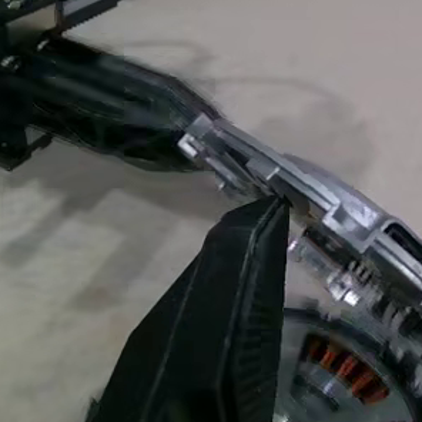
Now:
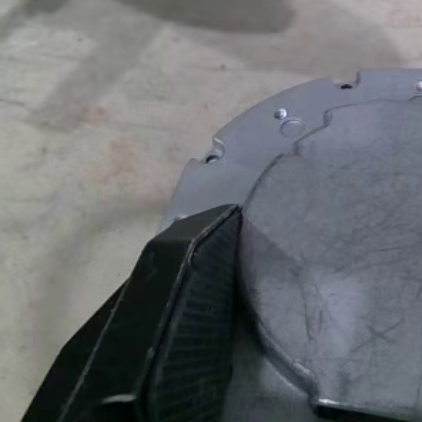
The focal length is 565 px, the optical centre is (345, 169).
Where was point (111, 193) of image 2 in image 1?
[110, 360]
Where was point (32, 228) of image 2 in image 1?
[40, 392]
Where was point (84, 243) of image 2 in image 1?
[84, 403]
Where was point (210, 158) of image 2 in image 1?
hidden
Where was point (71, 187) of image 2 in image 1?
[76, 356]
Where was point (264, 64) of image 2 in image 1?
hidden
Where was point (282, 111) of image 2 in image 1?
hidden
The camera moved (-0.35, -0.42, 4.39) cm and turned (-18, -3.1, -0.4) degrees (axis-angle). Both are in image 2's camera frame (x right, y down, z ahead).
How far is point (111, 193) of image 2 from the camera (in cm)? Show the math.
Same point in image 1: (110, 360)
Lens distortion: small
Without the rotation = (110, 360) rotated by (18, 3.1, 0.4) degrees = (156, 172)
Disparity in x = 156 − 111 = 45 px
Pixels from centre = 156 − 345 = -189 px
Depth = (focal length × move right − pixels from centre × move ahead) ÷ disparity = (565 × (-0.35) − (-189) × 4.39) ÷ 45 = (-197.75 − (-829.71)) ÷ 45 = 631.96 ÷ 45 = 14.0 cm
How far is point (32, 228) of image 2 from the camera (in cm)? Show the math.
Same point in image 1: (40, 392)
Lens distortion: too large to triangulate
Depth ≈ 14.0 cm
